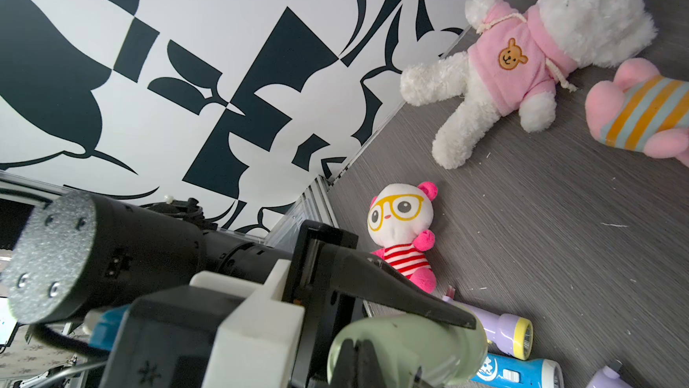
1. need to line up on the teddy bear located at (588, 23), how much each way
Report lengths in cm. Roughly is fine. Spell it out.
right: twenty-seven centimetres / up: thirteen centimetres
